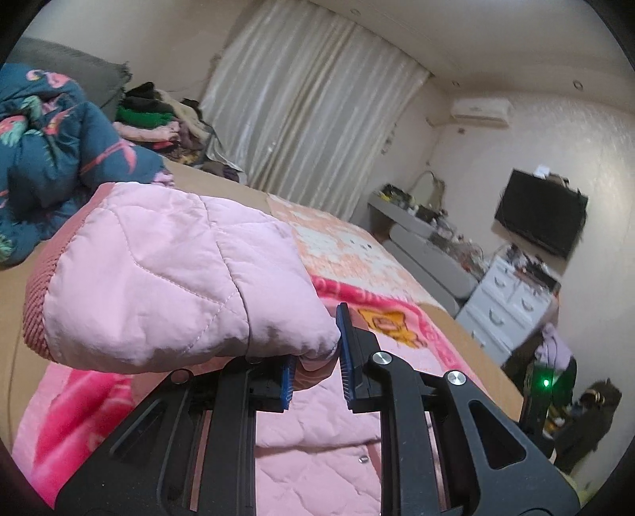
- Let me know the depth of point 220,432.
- 0.04 m
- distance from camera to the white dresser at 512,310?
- 1.13 m
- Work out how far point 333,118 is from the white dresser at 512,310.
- 2.46 m
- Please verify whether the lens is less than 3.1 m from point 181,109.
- yep
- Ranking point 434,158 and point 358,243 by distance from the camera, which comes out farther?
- point 434,158
